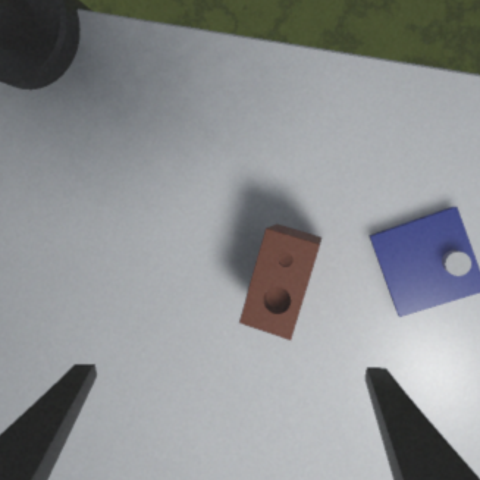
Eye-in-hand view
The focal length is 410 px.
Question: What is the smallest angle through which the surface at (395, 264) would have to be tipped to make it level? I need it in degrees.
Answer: 0 degrees

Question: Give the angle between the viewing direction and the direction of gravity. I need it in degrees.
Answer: 14 degrees

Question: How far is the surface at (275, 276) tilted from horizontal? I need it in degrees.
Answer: 0 degrees

